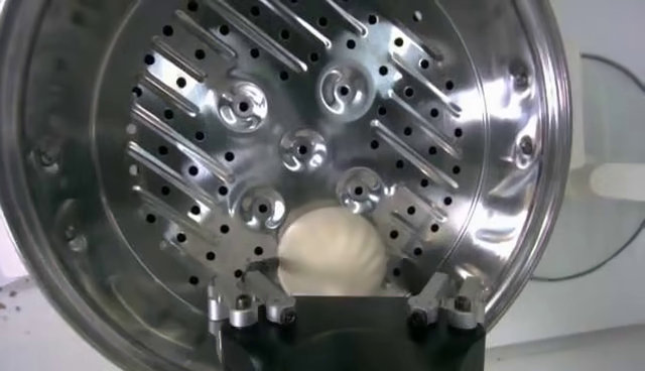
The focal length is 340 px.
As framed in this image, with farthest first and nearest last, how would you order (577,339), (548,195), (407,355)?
(577,339)
(548,195)
(407,355)

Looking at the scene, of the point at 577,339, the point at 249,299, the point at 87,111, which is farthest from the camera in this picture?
the point at 577,339

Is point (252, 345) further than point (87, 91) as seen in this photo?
No

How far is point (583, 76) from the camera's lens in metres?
0.422

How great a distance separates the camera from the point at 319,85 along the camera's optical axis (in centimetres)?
23.8

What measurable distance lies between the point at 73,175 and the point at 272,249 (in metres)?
0.138

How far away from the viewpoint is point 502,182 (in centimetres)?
23.3

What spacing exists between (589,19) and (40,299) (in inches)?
28.83

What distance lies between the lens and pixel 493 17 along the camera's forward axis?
205 millimetres

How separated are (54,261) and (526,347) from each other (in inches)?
21.80

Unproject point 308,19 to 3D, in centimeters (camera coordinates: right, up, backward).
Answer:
(-1.2, 11.7, -23.0)

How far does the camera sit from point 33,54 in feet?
0.541

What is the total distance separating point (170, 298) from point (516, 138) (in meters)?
0.267

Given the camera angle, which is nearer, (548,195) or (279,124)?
(548,195)

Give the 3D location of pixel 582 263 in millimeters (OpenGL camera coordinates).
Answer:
(357, -103, -462)

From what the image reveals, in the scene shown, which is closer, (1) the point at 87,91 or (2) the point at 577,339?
(1) the point at 87,91

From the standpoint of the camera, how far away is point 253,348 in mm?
129

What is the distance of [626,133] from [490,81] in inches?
13.88

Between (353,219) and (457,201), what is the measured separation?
0.086 meters

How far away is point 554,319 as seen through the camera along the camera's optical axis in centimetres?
47.2

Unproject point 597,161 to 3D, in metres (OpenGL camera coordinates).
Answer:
(0.361, 0.037, -0.441)

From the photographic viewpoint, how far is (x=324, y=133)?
24.4 cm

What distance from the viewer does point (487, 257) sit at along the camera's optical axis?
23.0cm
